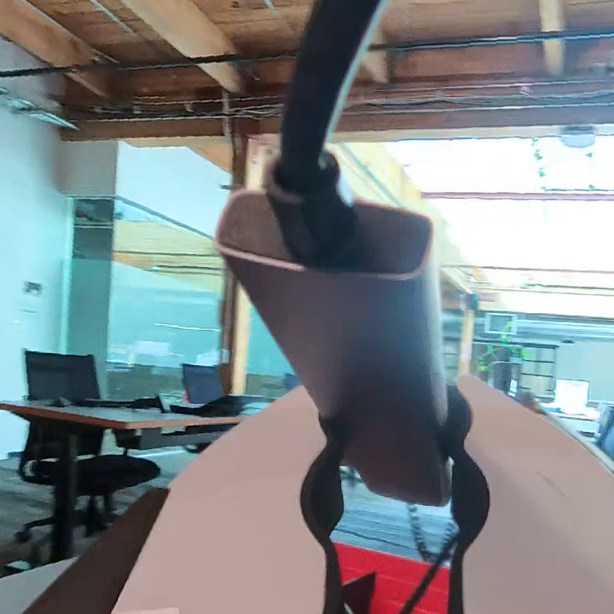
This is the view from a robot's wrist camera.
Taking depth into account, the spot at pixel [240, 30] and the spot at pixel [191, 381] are 2.6 m apart.
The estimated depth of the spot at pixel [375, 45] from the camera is 4.4 m.
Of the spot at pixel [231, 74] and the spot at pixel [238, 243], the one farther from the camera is the spot at pixel [231, 74].
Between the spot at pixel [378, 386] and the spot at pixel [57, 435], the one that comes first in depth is the spot at pixel [378, 386].
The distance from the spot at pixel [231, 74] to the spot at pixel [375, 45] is 1.3 m.
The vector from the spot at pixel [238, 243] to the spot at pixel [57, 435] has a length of 2.9 m.
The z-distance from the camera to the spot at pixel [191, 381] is 4.6 m.
